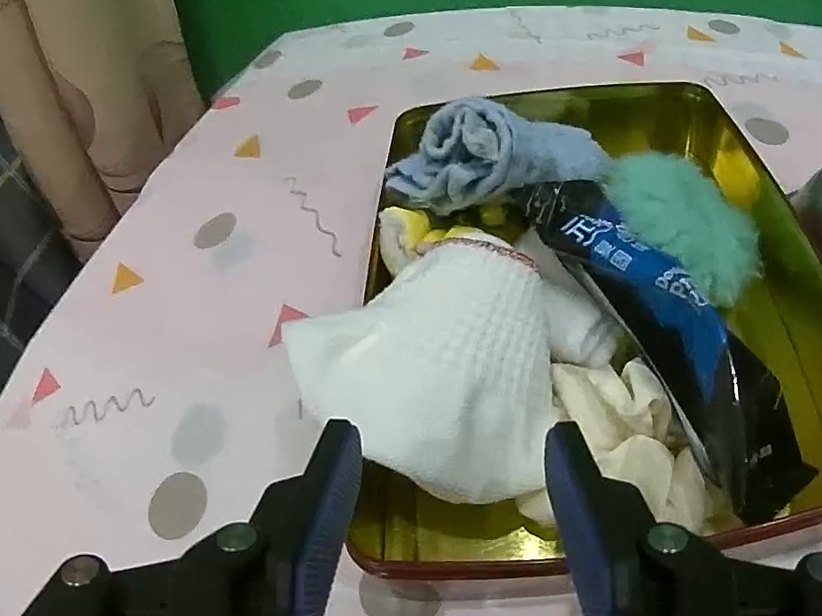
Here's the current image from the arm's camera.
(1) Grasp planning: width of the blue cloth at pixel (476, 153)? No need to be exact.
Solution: approx. 40 millimetres
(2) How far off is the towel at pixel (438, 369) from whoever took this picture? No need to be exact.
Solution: approx. 159 millimetres
